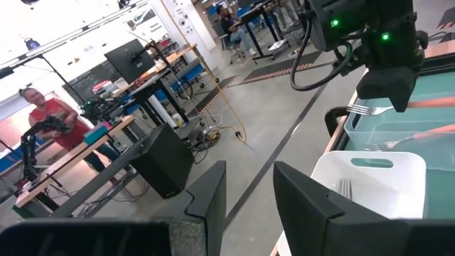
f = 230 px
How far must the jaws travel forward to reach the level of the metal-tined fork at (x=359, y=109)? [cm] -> Estimated 31.5 cm.
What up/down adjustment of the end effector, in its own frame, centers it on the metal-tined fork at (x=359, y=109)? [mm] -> For the arm to point straight at the metal-tined fork at (x=359, y=109), its up/down shift in the gripper's frame is 54 mm down.
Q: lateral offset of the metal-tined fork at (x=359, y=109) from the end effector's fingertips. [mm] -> Roughly 229 mm right for the metal-tined fork at (x=359, y=109).
